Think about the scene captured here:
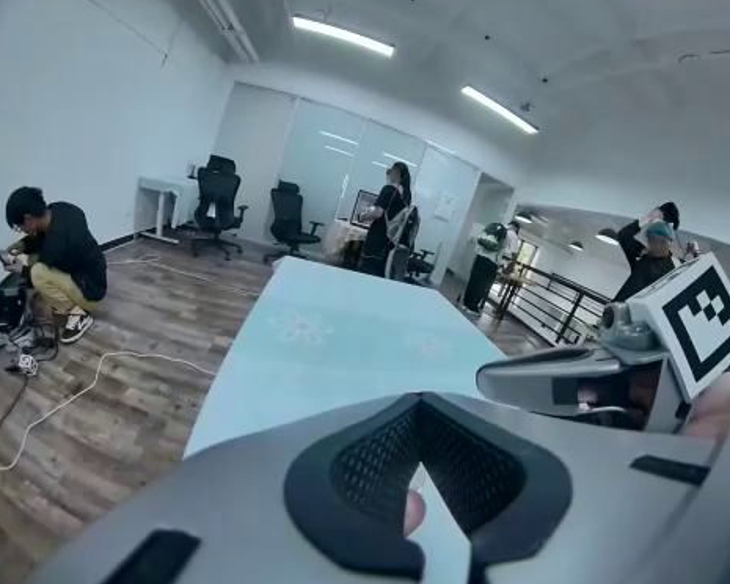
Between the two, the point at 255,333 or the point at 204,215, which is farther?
the point at 204,215

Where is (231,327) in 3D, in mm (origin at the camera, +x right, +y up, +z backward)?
(-948, -250, -1624)

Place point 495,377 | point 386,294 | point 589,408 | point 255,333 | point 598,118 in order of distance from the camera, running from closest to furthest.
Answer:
point 589,408 < point 495,377 < point 255,333 < point 386,294 < point 598,118

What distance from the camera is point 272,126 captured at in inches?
114.13

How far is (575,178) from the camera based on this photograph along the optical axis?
2565 mm

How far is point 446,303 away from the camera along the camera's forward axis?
107.1 centimetres

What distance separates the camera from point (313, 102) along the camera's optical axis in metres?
2.843

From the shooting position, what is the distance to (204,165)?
2917mm

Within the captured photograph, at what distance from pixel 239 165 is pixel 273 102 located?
3.291 feet

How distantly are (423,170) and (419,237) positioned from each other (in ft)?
3.685

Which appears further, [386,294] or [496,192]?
[496,192]

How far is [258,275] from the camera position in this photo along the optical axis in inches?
99.56

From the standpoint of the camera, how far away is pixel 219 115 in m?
2.672

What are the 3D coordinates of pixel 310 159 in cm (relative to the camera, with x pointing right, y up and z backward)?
(-84.4, 188.5, -316.4)

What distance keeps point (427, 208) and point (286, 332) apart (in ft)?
12.087

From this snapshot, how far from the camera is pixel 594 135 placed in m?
2.111

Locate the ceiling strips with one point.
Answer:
(341, 35)

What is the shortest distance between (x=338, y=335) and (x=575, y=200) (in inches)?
162.08
